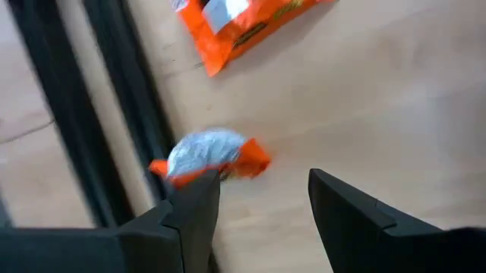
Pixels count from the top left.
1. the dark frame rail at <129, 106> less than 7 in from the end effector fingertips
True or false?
True
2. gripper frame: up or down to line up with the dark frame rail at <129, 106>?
Up
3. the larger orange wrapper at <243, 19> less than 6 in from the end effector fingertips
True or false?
True
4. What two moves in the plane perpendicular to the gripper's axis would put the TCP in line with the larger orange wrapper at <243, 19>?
Left: 0.4 in and up: 2.8 in
